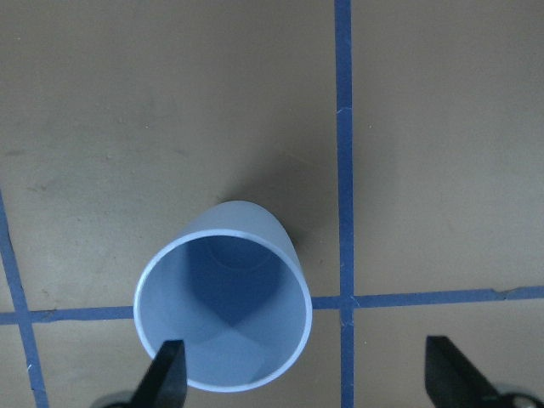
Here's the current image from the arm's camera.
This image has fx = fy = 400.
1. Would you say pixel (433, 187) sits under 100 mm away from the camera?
No
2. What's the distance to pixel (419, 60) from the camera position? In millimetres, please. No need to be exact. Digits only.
246
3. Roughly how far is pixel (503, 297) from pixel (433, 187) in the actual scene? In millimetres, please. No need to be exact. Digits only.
101
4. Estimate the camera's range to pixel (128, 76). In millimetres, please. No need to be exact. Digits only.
248
